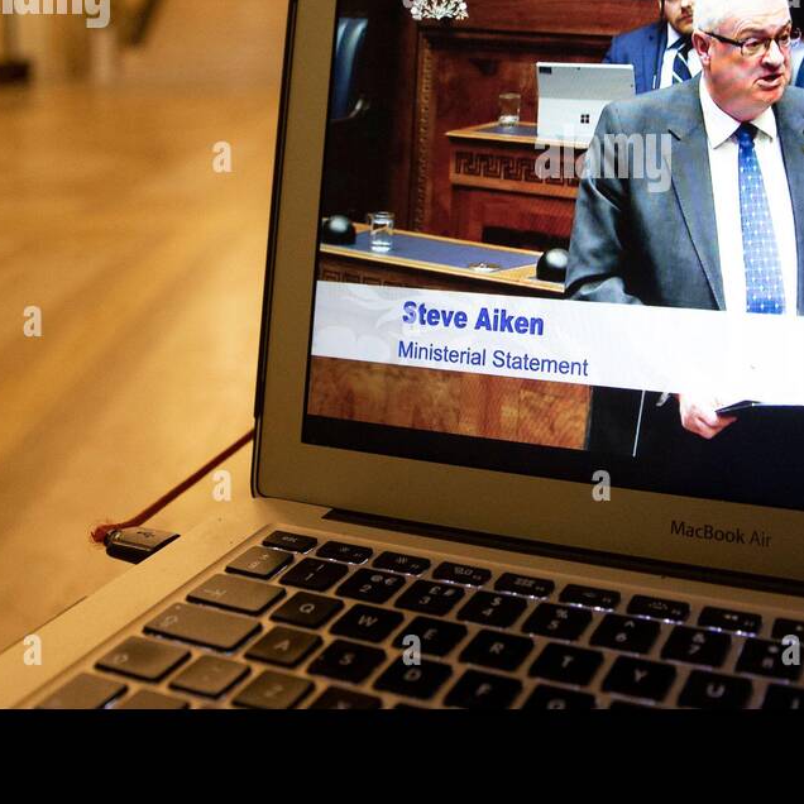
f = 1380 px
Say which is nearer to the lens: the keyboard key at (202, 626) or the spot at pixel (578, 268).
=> The keyboard key at (202, 626).
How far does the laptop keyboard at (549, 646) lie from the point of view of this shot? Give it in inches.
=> 13.1 inches.
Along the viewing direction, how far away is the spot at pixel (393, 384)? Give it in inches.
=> 16.8 inches.
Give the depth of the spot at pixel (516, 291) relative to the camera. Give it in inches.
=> 16.2 inches.
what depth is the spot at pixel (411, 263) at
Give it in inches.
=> 16.6 inches.
